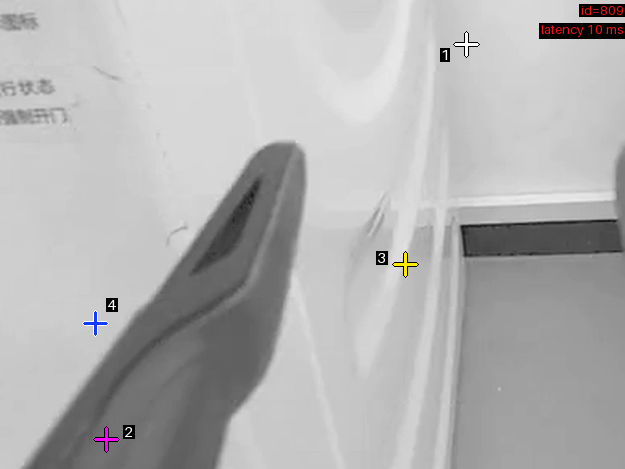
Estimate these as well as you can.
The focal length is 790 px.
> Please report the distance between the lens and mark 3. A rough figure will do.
45cm.
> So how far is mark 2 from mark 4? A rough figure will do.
14cm.
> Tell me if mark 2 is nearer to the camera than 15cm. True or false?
True.
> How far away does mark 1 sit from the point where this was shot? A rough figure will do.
67cm.
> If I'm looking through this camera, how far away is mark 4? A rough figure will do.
21cm.
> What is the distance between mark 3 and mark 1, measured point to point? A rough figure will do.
30cm.
